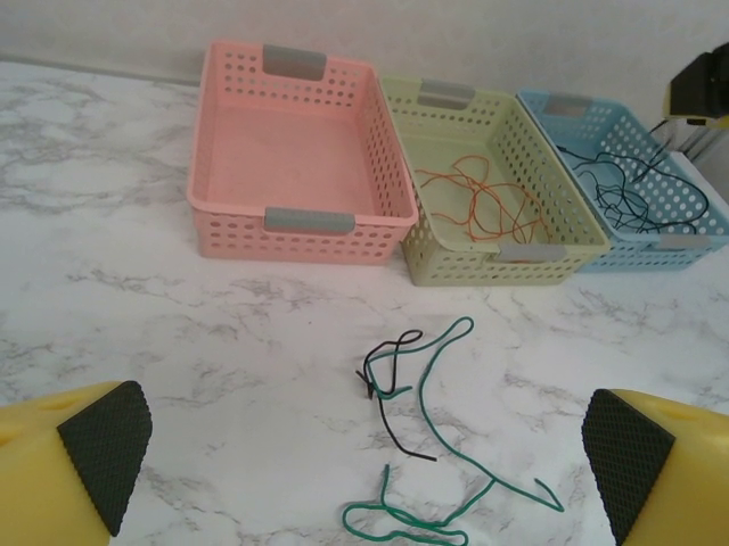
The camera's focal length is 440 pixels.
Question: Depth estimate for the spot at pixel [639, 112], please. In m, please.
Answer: 0.795 m.

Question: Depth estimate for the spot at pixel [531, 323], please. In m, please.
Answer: 0.487 m.

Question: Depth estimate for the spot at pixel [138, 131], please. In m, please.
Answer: 0.523 m.

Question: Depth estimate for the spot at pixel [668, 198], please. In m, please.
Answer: 0.625 m.

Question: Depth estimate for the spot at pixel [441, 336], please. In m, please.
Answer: 0.420 m.

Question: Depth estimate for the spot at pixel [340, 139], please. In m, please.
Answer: 0.600 m.

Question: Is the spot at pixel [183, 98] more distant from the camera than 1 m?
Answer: No.

